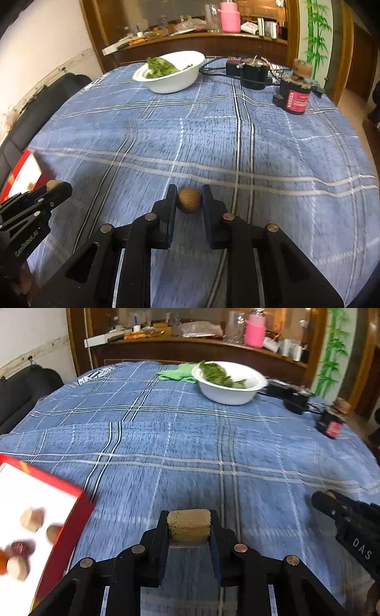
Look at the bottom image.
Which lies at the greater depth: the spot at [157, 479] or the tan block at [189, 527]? The spot at [157, 479] is more distant.
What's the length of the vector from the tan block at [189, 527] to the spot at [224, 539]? ~24mm
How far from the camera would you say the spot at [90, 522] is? 144mm.
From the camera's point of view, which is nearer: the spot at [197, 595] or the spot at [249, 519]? It's the spot at [197, 595].
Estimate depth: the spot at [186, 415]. Approximately 285mm.
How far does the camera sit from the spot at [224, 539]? I'd say 84mm.
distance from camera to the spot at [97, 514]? About 151mm from the camera.
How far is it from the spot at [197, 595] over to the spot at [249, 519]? approx 89mm
